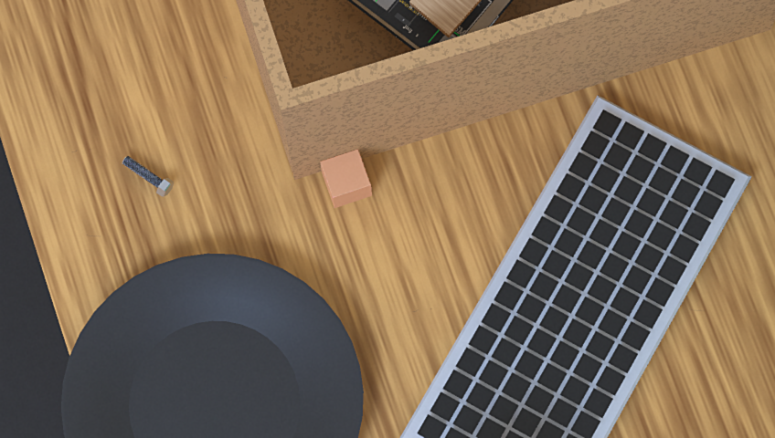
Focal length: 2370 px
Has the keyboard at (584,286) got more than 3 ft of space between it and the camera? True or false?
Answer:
True.
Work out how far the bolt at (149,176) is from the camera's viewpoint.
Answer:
Approximately 5.8 ft.
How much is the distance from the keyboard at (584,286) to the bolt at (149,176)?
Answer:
Approximately 1.1 ft.
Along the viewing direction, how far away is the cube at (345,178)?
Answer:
Approximately 5.7 ft.
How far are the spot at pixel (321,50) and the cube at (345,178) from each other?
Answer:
Approximately 0.4 ft.
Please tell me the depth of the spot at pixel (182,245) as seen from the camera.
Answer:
Approximately 5.8 ft.
